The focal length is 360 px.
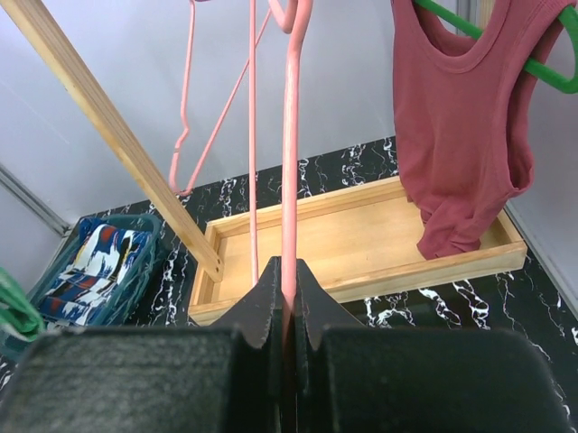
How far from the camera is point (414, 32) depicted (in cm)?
48.9

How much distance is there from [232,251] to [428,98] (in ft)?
1.60

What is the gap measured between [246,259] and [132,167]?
0.31 metres

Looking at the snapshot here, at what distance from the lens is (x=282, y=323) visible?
0.08m

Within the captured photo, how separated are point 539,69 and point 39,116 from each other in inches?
39.60

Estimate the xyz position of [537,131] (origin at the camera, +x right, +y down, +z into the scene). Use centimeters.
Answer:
(37.4, -13.6, 53.4)

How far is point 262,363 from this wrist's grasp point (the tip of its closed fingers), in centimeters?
10.3

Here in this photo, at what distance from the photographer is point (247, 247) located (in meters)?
0.77

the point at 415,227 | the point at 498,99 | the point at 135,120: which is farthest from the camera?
the point at 135,120

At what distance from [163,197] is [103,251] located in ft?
1.13

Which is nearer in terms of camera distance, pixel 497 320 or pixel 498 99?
pixel 498 99

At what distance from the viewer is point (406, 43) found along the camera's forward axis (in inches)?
20.49

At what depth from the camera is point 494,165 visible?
1.379 feet

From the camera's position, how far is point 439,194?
0.66 m

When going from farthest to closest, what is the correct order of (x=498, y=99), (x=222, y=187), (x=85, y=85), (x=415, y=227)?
(x=222, y=187) > (x=415, y=227) > (x=85, y=85) > (x=498, y=99)

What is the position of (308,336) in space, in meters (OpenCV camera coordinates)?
(0.003, 0.023, 0.071)

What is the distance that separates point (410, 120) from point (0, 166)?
41.45 inches

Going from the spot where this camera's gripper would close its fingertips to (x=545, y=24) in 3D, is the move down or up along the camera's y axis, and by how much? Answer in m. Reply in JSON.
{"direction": "up", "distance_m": 0.178}

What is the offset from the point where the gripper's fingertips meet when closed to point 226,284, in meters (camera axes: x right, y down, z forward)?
(-0.133, 0.111, 0.568)

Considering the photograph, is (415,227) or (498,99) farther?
(415,227)

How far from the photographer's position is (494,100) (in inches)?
15.09

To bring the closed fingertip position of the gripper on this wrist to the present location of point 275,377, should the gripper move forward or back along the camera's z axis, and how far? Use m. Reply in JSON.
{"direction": "back", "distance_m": 0.096}

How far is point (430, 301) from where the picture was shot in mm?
569

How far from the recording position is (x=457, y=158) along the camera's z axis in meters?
0.54

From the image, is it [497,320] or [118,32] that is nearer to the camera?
[497,320]

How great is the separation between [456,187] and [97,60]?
780 mm

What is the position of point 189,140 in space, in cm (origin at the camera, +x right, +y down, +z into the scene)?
(-26.6, -20.6, 90.9)
